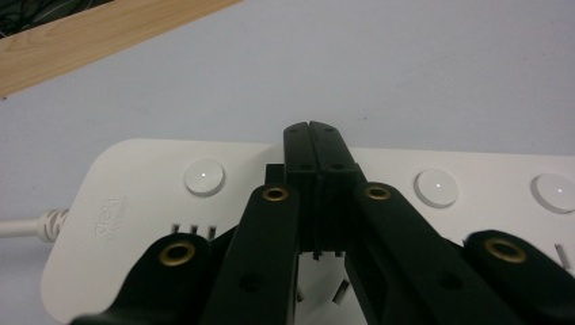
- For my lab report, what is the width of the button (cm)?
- around 1.4 centimetres
